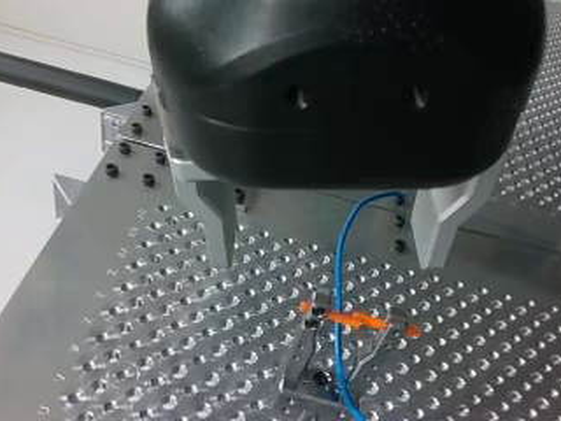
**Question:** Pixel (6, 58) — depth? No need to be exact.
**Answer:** 54 cm

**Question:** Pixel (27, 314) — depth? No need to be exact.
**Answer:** 32 cm

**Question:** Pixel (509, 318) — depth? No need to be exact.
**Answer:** 41 cm

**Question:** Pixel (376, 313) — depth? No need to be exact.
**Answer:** 38 cm

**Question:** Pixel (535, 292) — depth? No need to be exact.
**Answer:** 43 cm

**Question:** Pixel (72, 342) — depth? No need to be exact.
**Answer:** 32 cm

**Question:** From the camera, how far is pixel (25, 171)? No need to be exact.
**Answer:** 140 cm

